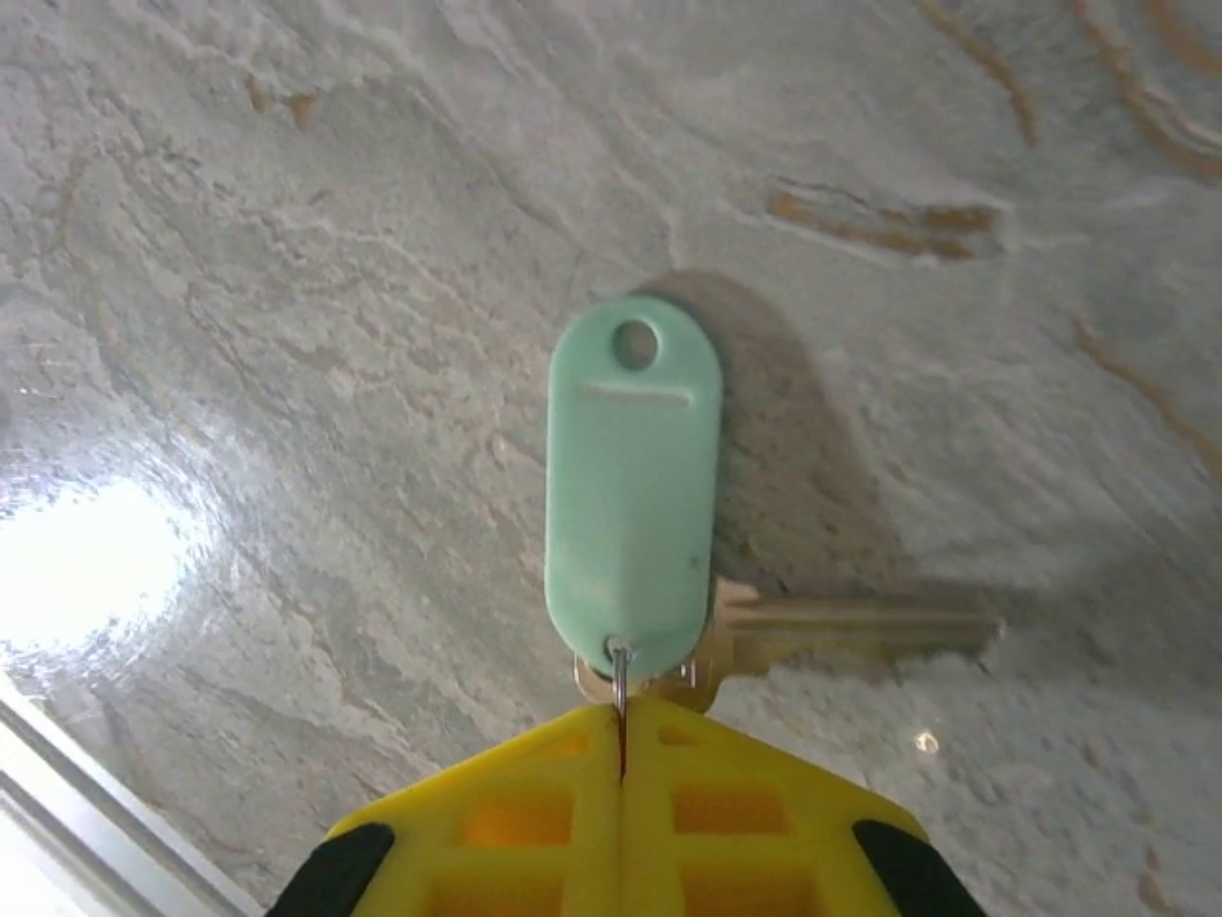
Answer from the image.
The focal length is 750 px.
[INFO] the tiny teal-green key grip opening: 2.2 cm
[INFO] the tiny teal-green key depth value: 9.0 cm
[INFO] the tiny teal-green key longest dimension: 4.5 cm
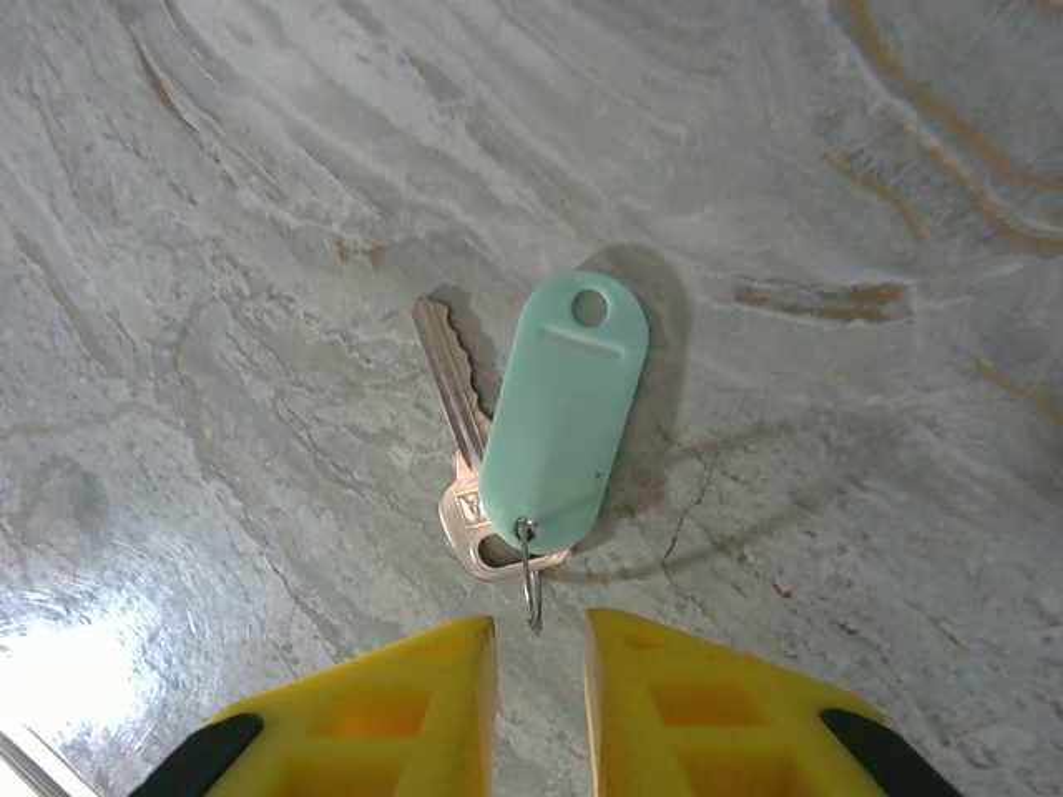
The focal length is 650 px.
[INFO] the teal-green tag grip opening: 2.1 cm
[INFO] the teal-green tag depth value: 10.7 cm
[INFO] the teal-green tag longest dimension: 4.3 cm
